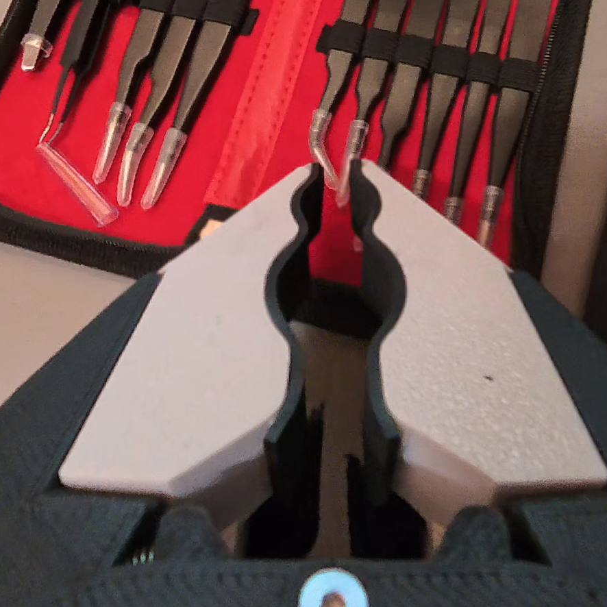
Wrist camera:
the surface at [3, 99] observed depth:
178 millimeters.
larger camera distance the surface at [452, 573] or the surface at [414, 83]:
The surface at [414, 83].
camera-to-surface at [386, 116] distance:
160 millimeters.
